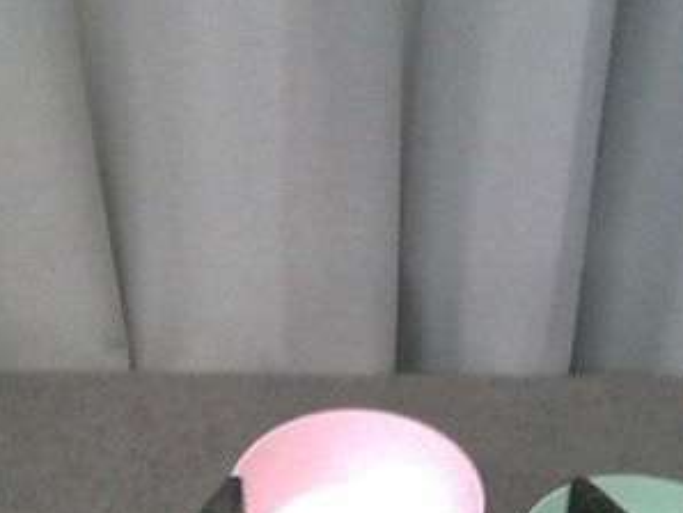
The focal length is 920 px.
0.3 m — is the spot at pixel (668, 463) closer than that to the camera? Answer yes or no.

no

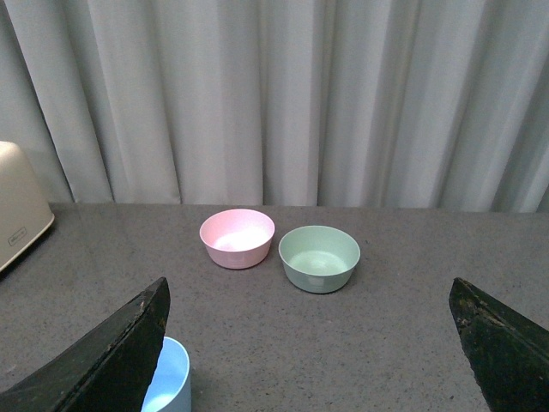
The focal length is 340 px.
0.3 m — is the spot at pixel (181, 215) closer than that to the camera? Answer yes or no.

no

